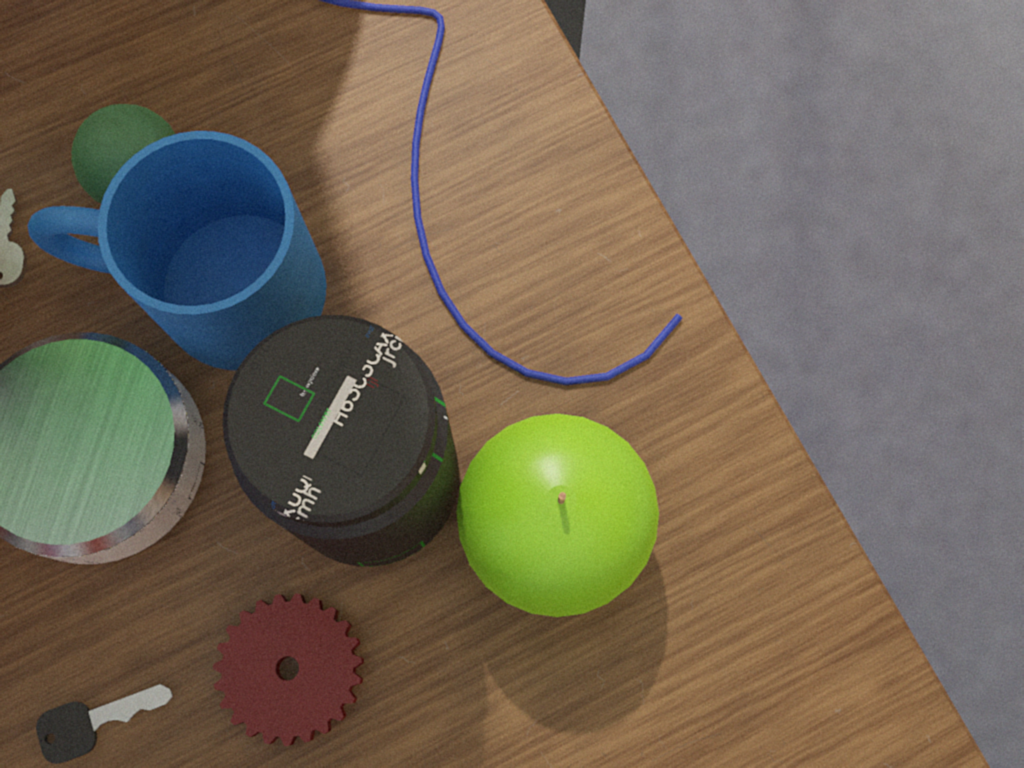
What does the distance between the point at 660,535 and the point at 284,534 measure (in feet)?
0.481

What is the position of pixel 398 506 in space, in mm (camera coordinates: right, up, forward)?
(-35, -38, 368)

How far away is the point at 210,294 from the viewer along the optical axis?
1.589ft

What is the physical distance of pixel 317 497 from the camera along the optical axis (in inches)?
13.84

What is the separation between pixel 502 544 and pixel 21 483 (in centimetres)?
17.9

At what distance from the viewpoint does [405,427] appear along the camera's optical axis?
35.7 cm

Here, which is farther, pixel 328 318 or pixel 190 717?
pixel 190 717

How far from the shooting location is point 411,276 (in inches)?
19.32

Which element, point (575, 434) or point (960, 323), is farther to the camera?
point (960, 323)

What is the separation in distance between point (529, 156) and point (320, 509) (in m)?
0.213

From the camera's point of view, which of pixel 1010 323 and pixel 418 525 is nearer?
pixel 418 525

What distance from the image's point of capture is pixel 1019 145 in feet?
2.153

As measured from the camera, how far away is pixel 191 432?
0.447 m

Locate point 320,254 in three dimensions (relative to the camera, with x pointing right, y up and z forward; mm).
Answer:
(-79, 54, 493)

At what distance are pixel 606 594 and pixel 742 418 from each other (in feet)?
0.345

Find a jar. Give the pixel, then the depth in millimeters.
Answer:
[343,439], 356 millimeters

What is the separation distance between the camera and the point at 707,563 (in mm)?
462

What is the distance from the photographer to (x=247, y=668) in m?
0.444
